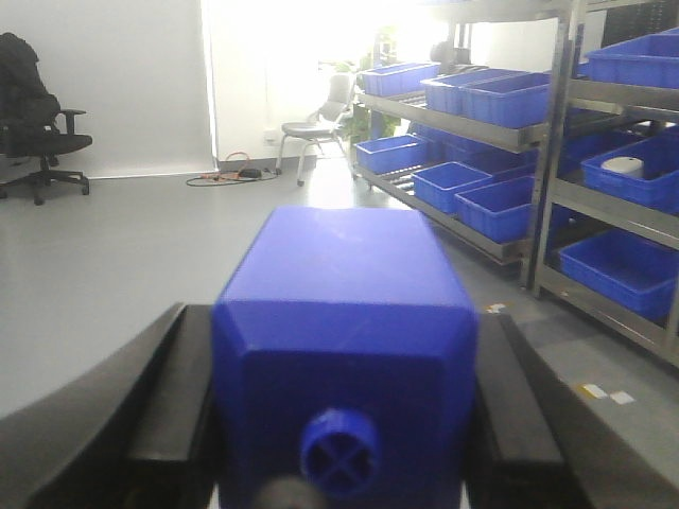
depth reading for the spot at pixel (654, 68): 1.72 m
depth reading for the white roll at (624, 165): 1.92 m
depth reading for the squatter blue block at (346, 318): 0.08 m
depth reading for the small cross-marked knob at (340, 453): 0.07 m
